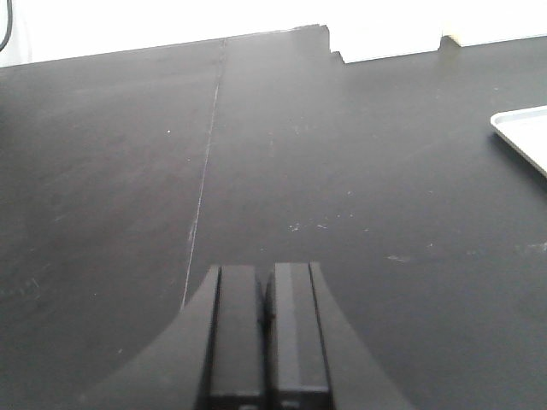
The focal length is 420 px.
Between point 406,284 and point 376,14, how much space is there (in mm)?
394

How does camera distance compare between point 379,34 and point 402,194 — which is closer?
point 402,194

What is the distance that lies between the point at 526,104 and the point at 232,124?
0.311 m

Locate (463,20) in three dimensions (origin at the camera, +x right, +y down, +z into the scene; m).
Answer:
(0.261, -0.219, 0.560)

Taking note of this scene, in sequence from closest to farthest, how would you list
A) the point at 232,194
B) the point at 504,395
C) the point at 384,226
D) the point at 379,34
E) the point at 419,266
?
the point at 504,395, the point at 419,266, the point at 384,226, the point at 232,194, the point at 379,34

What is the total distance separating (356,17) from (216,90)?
0.206 metres

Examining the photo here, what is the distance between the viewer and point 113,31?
768 mm

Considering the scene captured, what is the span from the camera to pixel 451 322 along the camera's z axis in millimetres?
249

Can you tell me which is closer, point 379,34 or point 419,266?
point 419,266

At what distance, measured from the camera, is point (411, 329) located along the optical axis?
9.78 inches

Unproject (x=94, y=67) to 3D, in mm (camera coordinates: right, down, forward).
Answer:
(-289, -204, 723)

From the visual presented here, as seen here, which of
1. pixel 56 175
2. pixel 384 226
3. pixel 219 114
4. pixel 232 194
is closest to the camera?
pixel 384 226

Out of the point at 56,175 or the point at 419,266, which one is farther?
the point at 56,175

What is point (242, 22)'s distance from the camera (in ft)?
2.526

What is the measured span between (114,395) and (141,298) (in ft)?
0.776

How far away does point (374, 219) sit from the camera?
0.329 metres

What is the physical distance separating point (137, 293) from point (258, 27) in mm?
607

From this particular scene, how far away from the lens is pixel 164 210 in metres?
0.374

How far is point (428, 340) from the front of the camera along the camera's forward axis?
9.53 inches

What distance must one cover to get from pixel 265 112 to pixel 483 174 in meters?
0.250

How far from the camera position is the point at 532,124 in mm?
398

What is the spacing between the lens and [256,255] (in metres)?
0.313

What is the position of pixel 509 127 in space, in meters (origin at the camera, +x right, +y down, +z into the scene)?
(0.229, -0.056, 0.400)
